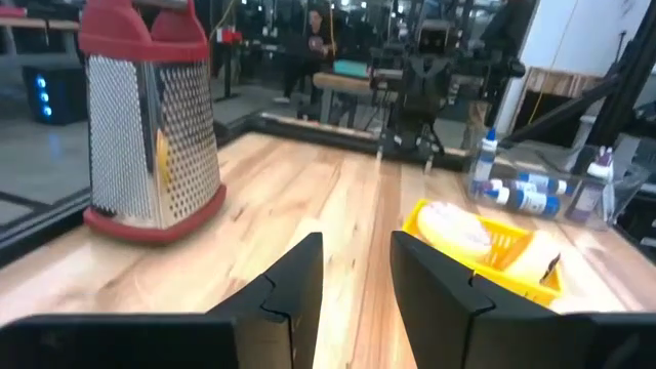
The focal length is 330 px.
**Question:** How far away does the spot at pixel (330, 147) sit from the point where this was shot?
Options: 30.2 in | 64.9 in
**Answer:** 30.2 in

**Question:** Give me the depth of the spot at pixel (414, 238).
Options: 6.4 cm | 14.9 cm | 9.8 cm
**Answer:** 9.8 cm

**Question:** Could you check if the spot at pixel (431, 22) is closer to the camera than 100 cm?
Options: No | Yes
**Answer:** Yes

